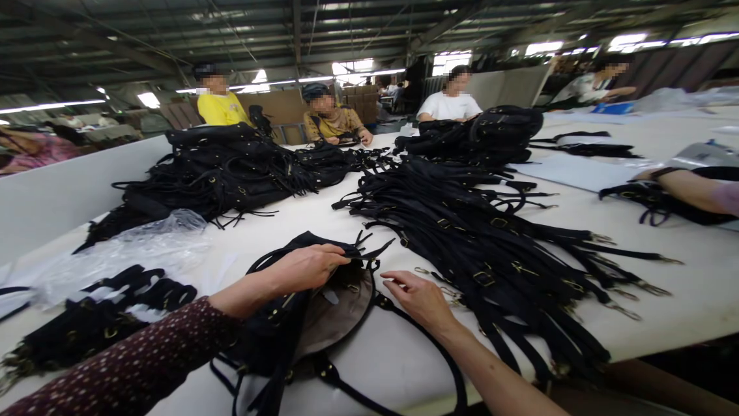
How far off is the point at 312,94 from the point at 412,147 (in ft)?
2.824

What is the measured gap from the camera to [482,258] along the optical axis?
1.596 feet

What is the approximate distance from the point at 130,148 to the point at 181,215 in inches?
21.56

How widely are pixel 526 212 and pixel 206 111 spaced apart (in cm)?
199.1

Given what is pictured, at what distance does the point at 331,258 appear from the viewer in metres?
0.332

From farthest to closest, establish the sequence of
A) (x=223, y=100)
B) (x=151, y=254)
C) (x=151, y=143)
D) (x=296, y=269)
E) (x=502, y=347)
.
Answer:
(x=223, y=100), (x=151, y=143), (x=151, y=254), (x=502, y=347), (x=296, y=269)

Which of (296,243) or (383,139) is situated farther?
(383,139)

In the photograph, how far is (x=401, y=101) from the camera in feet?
20.587

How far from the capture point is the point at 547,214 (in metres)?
0.665

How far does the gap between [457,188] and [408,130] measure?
115.6cm

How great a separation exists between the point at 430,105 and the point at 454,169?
1.437 meters

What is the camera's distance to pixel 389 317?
413 mm

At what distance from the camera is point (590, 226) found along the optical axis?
628mm

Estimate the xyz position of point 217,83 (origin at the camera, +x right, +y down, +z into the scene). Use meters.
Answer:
(-1.088, -1.187, 1.300)

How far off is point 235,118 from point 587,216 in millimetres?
2023

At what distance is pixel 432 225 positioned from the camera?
1.856 ft

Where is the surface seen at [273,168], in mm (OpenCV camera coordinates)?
(-413, -226, 838)

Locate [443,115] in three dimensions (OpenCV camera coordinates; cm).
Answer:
(63.4, -108.9, 189.6)

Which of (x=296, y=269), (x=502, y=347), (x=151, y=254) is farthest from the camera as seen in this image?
(x=151, y=254)

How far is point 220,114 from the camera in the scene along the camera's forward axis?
135.2cm

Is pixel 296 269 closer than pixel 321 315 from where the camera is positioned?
Yes

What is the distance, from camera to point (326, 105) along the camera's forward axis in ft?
4.556

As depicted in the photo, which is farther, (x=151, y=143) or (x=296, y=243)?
(x=151, y=143)
